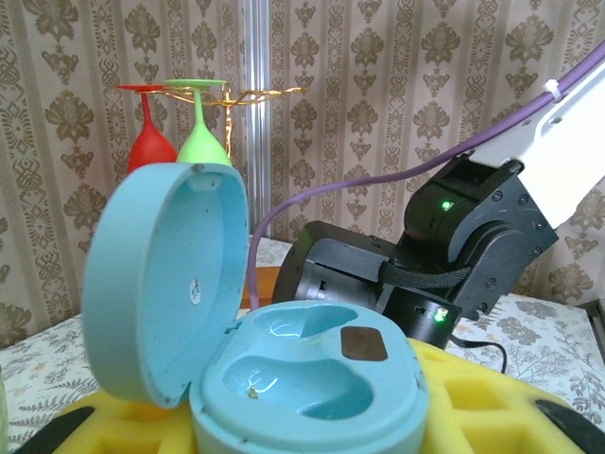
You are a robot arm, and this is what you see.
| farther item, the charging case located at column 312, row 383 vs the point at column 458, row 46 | The point at column 458, row 46. |
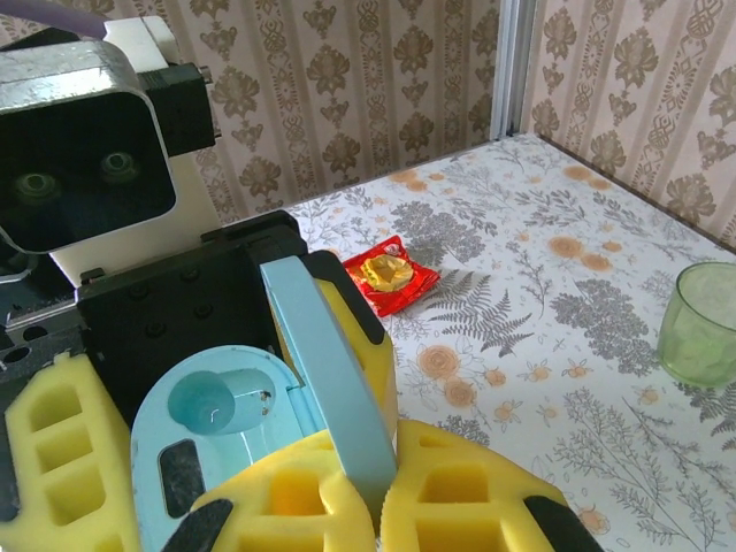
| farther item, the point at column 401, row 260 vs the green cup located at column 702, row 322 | The point at column 401, row 260. |
